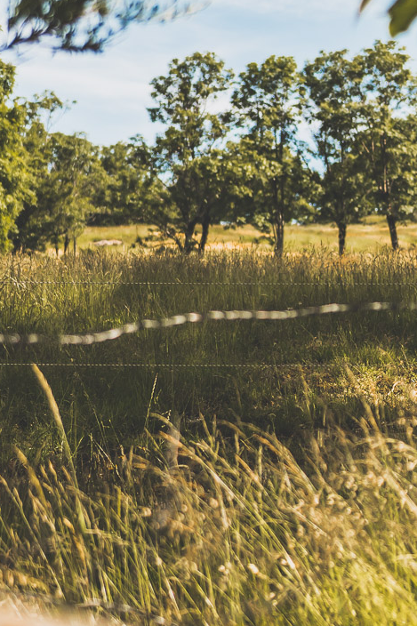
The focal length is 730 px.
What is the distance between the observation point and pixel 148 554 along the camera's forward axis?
11.7 feet

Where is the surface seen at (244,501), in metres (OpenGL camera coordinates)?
(0.16, -0.77, -3.08)

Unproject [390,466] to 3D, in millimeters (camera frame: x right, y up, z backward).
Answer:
(861, -718, -3447)

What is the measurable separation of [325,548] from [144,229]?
6150cm

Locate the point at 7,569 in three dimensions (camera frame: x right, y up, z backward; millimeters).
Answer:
(-785, -1005, -3076)

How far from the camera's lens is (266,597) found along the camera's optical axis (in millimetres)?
2328

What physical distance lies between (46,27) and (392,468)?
3.73 meters

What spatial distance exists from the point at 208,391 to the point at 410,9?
549 centimetres

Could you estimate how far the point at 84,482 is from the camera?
532cm

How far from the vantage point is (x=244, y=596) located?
2583 millimetres

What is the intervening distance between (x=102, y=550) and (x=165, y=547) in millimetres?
282

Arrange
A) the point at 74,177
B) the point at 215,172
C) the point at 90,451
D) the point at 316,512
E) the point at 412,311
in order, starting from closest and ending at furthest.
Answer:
the point at 316,512 → the point at 90,451 → the point at 412,311 → the point at 215,172 → the point at 74,177

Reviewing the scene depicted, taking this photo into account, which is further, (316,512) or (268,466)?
(268,466)

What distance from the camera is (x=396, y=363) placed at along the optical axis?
7.10 m

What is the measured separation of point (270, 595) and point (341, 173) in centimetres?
3345

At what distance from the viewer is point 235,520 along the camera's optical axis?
10.3ft

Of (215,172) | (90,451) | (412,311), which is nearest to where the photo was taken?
(90,451)

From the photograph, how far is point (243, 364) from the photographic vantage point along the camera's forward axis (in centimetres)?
721

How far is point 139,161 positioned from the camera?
3265 centimetres

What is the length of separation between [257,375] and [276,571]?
4277 mm

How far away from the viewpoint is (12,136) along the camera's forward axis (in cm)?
2813

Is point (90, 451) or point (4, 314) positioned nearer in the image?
point (90, 451)

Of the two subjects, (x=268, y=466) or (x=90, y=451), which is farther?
(x=90, y=451)
